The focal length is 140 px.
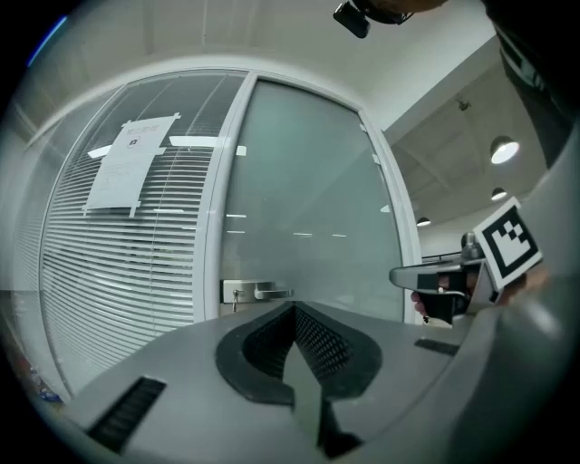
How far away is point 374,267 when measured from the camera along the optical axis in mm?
549

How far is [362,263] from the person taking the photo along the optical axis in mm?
537

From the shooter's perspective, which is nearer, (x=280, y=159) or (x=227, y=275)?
(x=227, y=275)

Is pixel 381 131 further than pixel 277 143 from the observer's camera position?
Yes

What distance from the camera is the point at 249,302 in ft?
1.227

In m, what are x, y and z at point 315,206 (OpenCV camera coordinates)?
(0.099, -0.099, 0.534)

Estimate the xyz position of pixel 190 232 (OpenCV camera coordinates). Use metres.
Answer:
(-0.300, 0.004, 0.358)

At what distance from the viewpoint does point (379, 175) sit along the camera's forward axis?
0.703m

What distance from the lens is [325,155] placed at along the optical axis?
61.7cm

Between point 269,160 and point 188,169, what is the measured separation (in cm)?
31.2

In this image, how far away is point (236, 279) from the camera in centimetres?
39.6

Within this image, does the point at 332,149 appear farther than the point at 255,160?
Yes

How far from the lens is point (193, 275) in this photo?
0.314 metres

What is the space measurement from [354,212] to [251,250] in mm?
467

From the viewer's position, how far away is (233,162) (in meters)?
0.477

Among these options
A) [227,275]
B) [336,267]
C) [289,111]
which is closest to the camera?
[227,275]

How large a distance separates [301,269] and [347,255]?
20.6cm

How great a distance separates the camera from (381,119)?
856 mm

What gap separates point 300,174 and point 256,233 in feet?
1.004

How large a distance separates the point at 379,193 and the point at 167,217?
3.114 feet

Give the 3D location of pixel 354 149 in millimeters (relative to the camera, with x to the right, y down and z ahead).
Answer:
(380, -488, 700)

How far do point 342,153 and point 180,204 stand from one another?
2.514ft

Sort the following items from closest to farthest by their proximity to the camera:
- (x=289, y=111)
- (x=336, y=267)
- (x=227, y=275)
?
1. (x=227, y=275)
2. (x=336, y=267)
3. (x=289, y=111)
